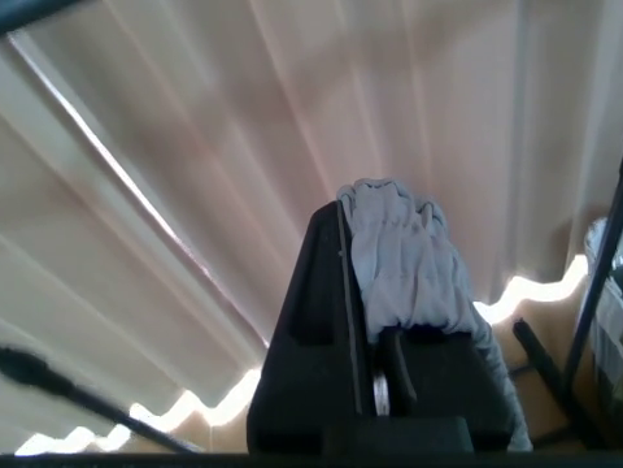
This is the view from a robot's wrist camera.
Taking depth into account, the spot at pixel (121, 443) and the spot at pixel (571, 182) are 142 cm apart.
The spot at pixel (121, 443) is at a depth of 131 cm.
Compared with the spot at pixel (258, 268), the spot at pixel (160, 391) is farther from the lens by 29 cm.
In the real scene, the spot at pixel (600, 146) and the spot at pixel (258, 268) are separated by 75 cm, point to point.
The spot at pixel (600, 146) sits 85 cm from the camera.
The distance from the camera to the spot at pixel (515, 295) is 117 cm.
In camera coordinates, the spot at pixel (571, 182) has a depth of 90 cm.
